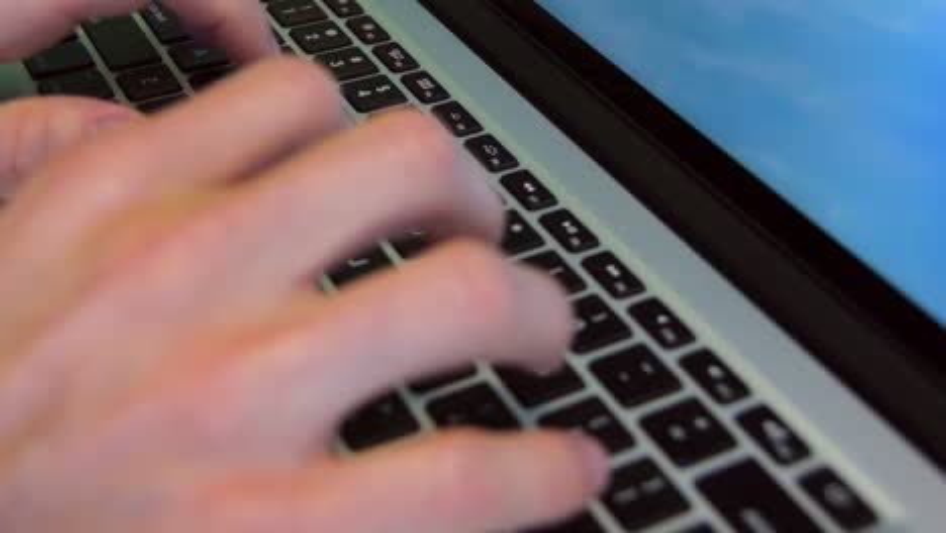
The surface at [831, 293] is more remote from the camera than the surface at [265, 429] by 3 in.
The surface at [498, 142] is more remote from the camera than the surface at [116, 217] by 4 in.
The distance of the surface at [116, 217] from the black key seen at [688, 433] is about 5 in.
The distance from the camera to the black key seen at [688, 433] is 14 in.
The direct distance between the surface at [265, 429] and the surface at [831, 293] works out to 6 in.
